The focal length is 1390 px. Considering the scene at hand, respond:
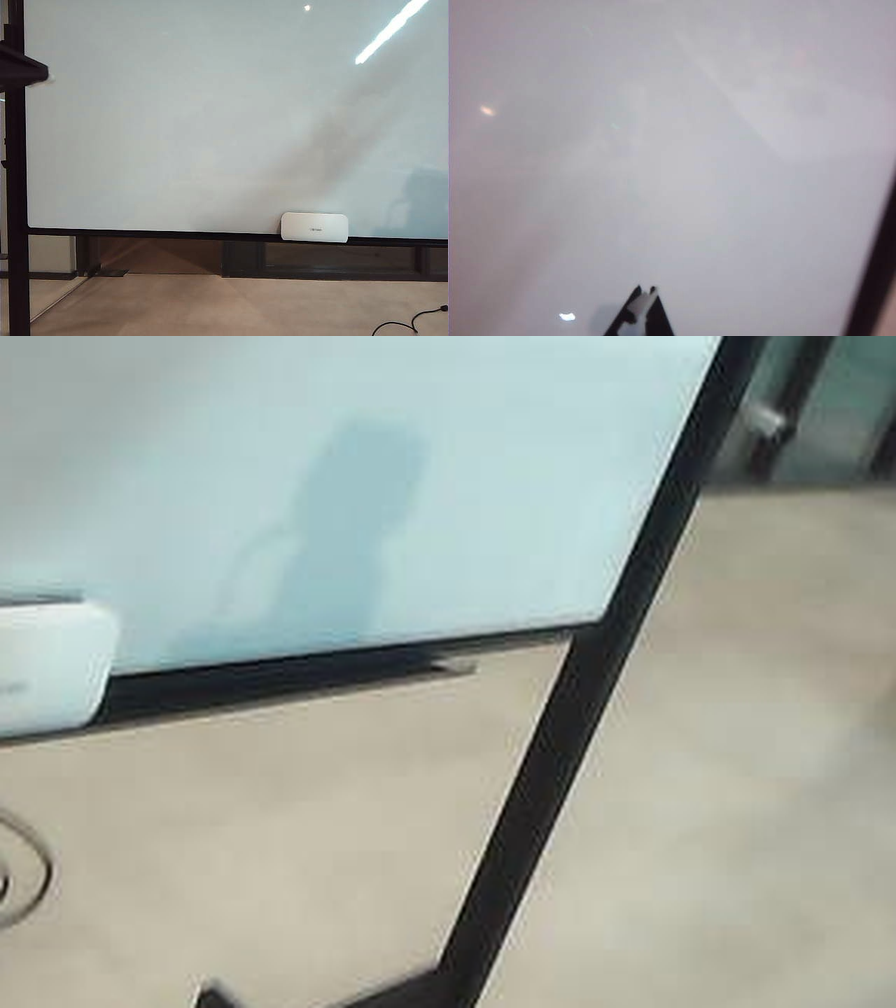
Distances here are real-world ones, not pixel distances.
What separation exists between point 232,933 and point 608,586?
86.0cm

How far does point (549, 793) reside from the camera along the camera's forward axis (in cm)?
111.2

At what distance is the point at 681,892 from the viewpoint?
2.11 meters

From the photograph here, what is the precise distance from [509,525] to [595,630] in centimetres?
18.8

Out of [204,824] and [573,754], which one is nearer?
[573,754]

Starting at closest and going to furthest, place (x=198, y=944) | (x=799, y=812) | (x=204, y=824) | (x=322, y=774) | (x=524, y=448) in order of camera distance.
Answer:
(x=524, y=448) < (x=198, y=944) < (x=204, y=824) < (x=322, y=774) < (x=799, y=812)

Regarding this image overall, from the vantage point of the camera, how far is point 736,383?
973mm

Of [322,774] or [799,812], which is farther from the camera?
[799,812]

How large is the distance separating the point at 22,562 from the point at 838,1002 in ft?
5.30

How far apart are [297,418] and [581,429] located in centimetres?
25.0

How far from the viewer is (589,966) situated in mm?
1849

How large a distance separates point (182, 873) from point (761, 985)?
810 millimetres

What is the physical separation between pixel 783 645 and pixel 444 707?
3.736 ft

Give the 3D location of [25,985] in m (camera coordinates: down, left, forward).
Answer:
(0.337, 0.454, 1.481)

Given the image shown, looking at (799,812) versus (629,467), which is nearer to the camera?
(629,467)

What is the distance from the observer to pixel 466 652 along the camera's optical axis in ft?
3.02

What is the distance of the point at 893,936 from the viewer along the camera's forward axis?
2196 mm

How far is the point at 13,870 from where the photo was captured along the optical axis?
1.66 meters

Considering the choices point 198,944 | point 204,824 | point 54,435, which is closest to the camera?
point 54,435

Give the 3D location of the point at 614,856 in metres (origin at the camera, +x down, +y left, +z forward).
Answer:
(0.282, -0.255, 2.148)

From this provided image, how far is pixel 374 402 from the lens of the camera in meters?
0.73

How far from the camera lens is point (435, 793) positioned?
2.19 m

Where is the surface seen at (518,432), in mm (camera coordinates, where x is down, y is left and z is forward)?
(-142, -42, 840)
